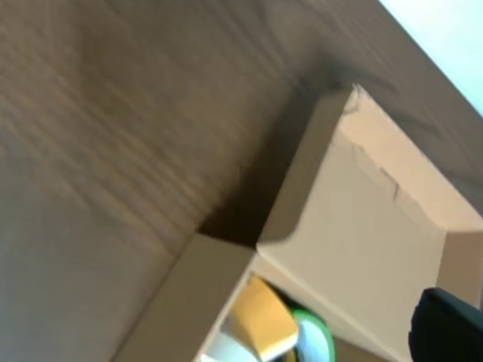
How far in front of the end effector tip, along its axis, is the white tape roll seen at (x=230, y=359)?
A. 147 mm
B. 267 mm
A.
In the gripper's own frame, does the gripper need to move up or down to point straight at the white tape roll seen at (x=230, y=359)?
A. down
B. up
A.
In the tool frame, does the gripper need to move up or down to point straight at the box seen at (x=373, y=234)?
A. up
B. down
B.
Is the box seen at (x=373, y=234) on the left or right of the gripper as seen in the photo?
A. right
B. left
A.
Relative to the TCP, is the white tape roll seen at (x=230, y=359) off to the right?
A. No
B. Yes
B.
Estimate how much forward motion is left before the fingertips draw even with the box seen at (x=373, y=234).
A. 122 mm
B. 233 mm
B.
